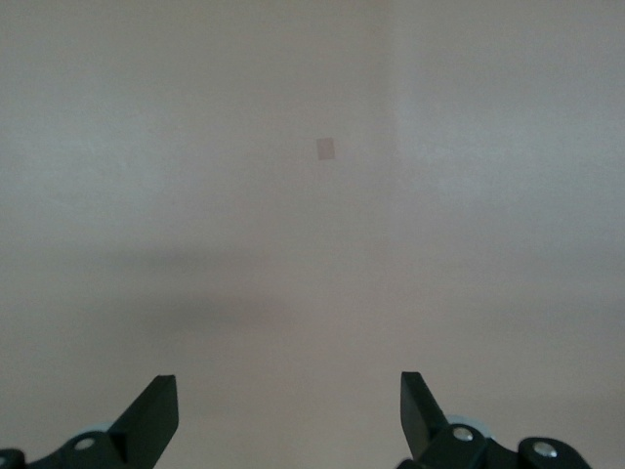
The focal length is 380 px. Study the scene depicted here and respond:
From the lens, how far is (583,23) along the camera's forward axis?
0.505 m

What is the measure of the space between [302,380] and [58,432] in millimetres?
386

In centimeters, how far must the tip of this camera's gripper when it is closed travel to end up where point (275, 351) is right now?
41.4

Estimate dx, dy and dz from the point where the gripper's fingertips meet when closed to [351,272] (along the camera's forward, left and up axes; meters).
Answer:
(0.383, -0.062, 0.014)

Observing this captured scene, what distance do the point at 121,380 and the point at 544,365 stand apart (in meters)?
0.636

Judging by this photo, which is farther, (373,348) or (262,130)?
(373,348)

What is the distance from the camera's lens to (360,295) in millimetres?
551

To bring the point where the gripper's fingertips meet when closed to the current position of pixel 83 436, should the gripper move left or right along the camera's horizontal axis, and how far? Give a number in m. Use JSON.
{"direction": "left", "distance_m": 0.055}

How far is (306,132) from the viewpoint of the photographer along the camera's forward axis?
1.725ft

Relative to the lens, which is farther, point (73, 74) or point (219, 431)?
point (219, 431)

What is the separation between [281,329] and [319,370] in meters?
0.085

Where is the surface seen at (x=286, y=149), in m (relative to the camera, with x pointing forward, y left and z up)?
(0.529, 0.040, 0.124)

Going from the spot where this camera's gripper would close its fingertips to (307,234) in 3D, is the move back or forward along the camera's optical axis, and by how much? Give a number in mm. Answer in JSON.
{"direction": "forward", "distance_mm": 378}

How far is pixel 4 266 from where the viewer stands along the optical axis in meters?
0.549

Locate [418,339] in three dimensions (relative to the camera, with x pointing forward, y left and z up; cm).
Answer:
(55.8, -15.2, -14.9)

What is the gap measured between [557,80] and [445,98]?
0.504ft

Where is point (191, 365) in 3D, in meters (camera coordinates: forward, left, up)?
(0.565, 0.185, -0.190)

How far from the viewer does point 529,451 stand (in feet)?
0.314

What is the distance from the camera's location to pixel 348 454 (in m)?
0.579

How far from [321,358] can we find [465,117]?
1.312 feet

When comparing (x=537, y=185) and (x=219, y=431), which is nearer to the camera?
(x=537, y=185)

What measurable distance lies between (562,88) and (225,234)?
51.1cm

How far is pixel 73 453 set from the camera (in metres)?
0.099

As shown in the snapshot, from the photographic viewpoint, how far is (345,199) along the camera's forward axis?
0.536 meters

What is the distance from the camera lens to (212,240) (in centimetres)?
54.4
